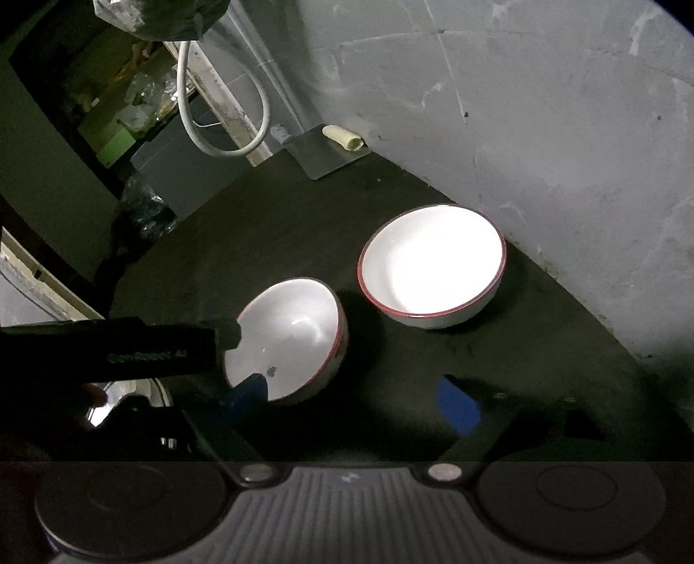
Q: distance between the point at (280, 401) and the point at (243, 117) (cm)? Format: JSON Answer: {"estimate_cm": 69.0}
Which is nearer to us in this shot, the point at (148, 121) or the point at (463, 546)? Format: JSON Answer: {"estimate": "point at (463, 546)"}
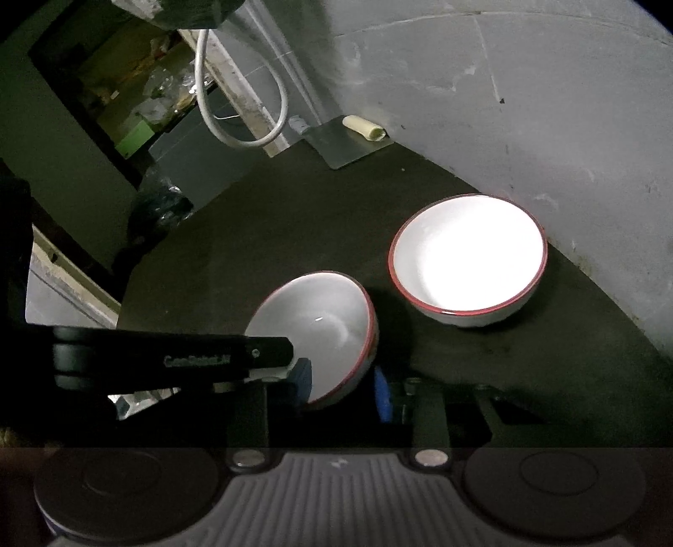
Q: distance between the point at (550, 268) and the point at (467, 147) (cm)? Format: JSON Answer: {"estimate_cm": 11.4}
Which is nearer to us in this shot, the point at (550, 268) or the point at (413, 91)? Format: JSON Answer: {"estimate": "point at (550, 268)"}
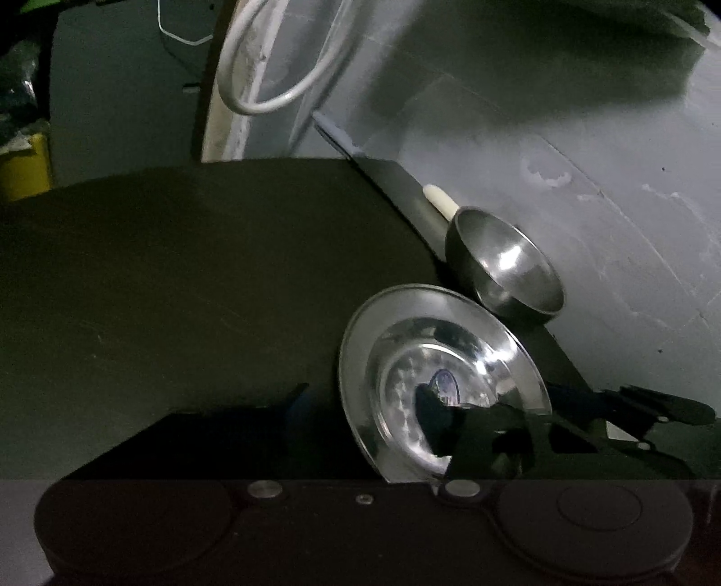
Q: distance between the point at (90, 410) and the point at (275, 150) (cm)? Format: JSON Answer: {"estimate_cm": 55.6}
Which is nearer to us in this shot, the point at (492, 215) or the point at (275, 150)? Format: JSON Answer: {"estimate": "point at (492, 215)"}
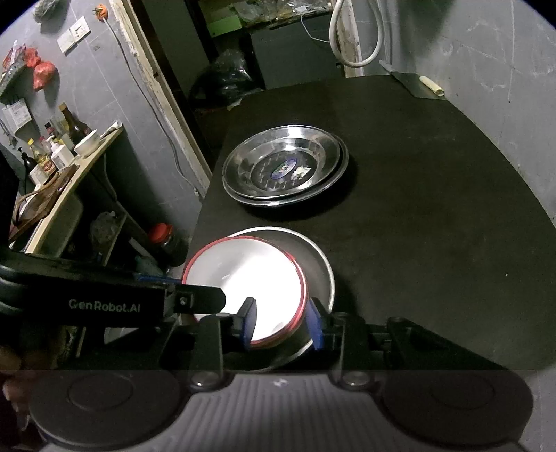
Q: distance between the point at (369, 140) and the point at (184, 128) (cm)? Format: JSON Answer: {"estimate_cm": 87.0}
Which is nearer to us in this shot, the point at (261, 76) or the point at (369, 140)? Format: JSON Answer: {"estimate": "point at (369, 140)"}
